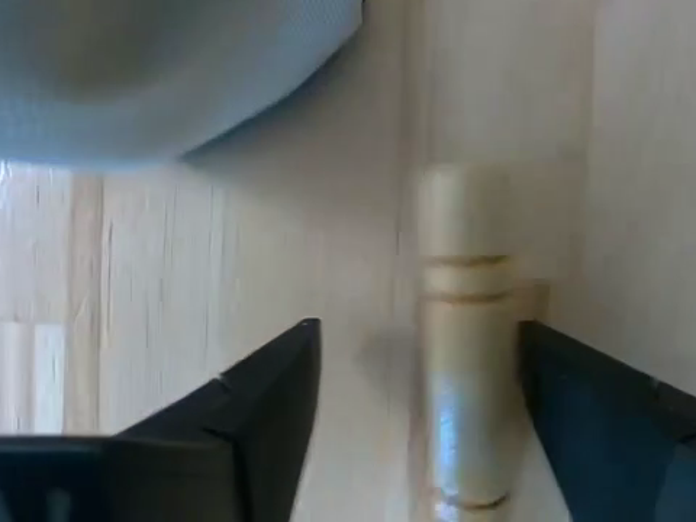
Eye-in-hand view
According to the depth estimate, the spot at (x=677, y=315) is 0.10 meters from the camera.
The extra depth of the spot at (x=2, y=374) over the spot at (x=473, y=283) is 0.04 meters.
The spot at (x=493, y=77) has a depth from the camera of 0.11 meters.
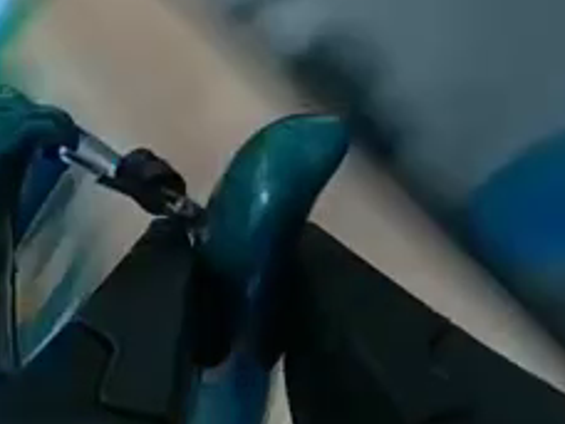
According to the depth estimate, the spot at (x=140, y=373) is 0.07 meters from the camera.
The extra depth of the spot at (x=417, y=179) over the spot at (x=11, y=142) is 0.40 meters.
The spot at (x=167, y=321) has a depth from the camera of 0.08 meters.
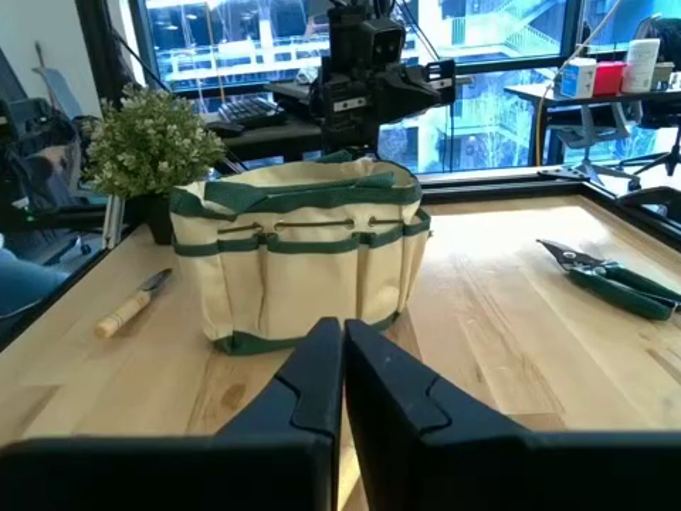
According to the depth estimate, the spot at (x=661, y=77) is 2.16 meters from the camera.
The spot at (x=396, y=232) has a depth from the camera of 0.38 meters.
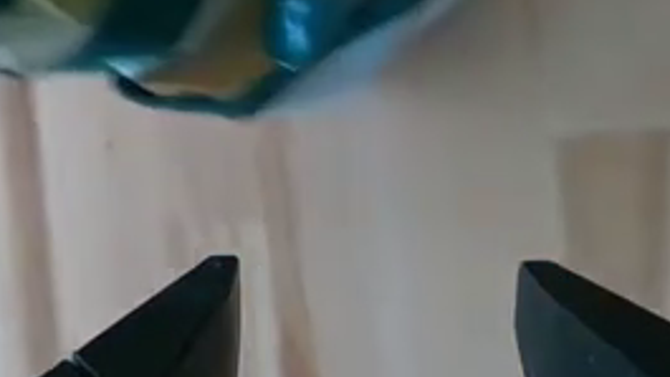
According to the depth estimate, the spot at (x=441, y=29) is 0.25 meters from the camera.
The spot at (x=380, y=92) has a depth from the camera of 0.26 meters.
